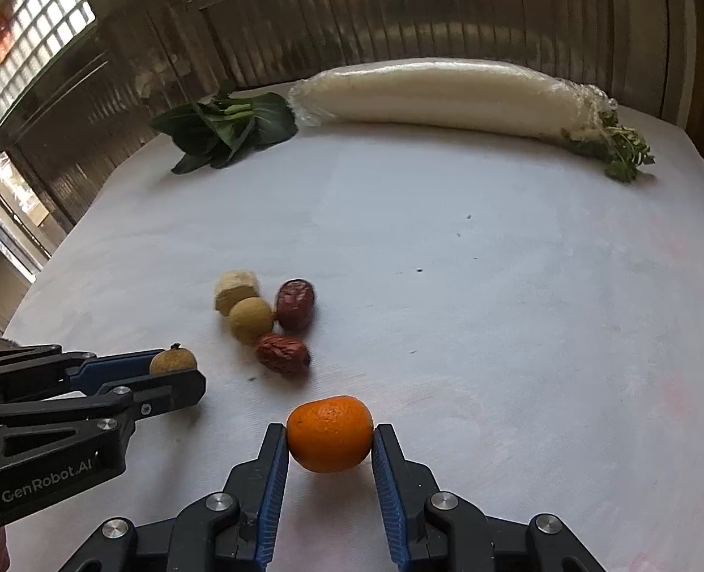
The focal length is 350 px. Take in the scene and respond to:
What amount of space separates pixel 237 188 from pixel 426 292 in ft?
0.67

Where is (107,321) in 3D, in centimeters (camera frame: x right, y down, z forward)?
(-18.8, 2.0, 22.1)

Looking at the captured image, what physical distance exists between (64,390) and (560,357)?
23.9 centimetres

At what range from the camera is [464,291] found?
0.17 m

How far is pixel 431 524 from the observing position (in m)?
0.07

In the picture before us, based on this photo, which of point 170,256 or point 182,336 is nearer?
point 182,336

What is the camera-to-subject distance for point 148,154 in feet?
1.53

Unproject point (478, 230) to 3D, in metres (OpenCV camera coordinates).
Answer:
(0.077, -0.035, 0.202)

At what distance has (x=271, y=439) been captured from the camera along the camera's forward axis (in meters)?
0.10

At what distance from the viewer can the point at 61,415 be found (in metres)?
0.08

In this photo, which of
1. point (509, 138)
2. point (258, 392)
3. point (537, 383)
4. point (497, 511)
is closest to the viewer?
point (497, 511)

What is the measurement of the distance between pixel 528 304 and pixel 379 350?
3.17 inches

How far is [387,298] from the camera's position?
0.18 meters

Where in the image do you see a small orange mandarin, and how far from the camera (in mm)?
(329,432), 102 mm

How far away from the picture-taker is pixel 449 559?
0.05 metres

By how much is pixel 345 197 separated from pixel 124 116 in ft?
2.16

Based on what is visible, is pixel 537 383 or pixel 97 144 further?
pixel 97 144

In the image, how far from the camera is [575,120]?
228 millimetres
